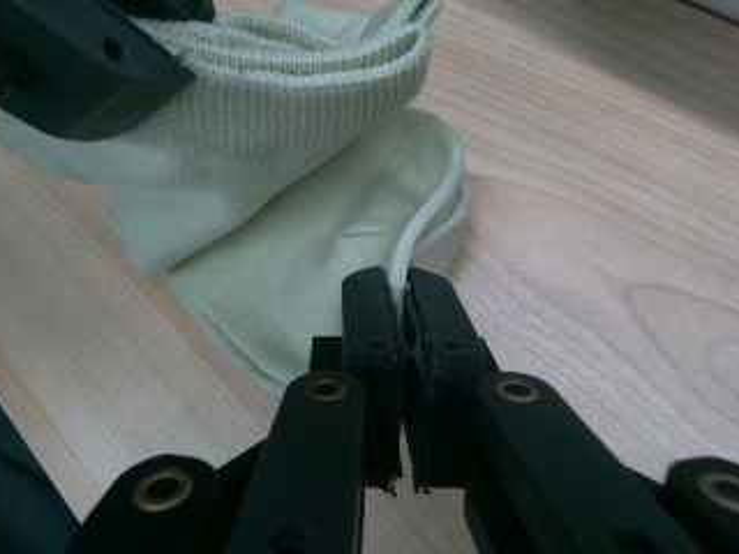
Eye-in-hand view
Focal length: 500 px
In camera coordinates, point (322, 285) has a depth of 114 mm.
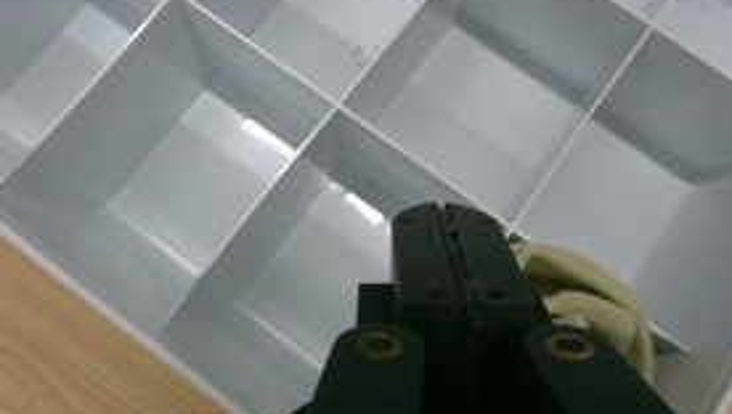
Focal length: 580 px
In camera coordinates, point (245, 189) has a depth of 220 mm.
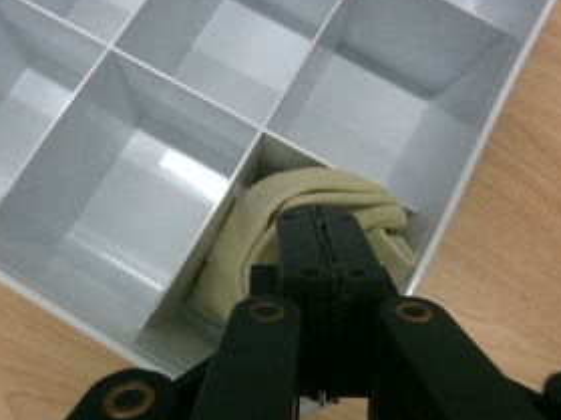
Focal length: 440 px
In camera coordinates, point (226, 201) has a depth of 149 mm.
